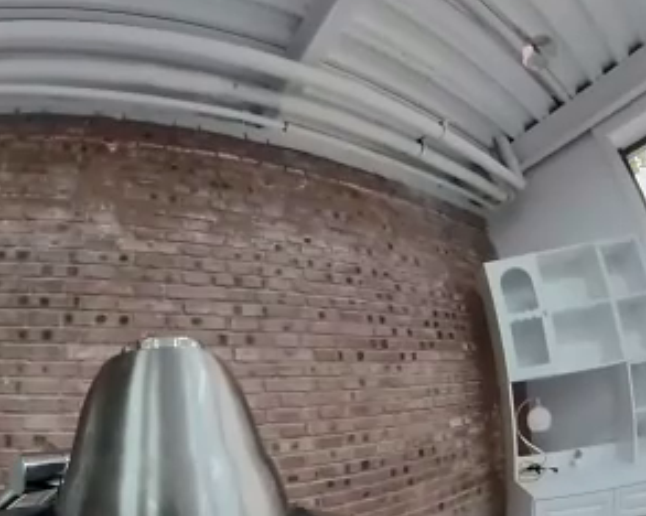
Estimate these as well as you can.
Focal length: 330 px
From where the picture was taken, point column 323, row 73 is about 1.54 m away.
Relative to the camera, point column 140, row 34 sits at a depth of 1.08 m.
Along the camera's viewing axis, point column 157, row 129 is 1.47 m out.
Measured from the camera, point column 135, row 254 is 1.12 m away.
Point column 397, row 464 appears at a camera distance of 1.48 m.
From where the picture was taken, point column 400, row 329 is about 1.81 m away.
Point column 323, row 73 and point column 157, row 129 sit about 0.79 m from each other.
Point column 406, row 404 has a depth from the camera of 1.64 m.
